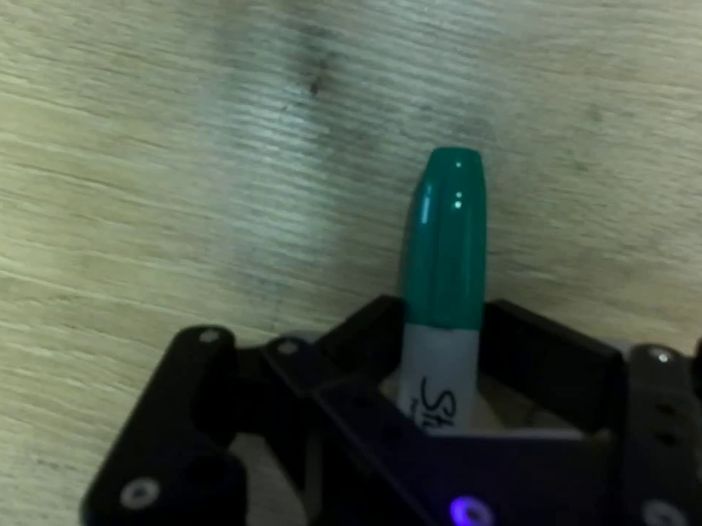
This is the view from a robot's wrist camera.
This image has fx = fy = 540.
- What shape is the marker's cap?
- It is a rounded cylinder that tapers toward a blunt tip.
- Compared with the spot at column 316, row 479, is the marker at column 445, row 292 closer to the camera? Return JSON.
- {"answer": false}
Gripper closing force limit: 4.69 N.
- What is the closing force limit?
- The gripper's closing force limit is 4.69 N.
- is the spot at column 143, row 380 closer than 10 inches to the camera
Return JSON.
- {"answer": true}
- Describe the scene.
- A black robotic gripper is positioned around a marker with a green cap and a pale barrel. Below them is a light wood-grain surface with a small dark spot. A purple-blue light shows at the bottom of the view.
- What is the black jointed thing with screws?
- It is the robot's gripper.
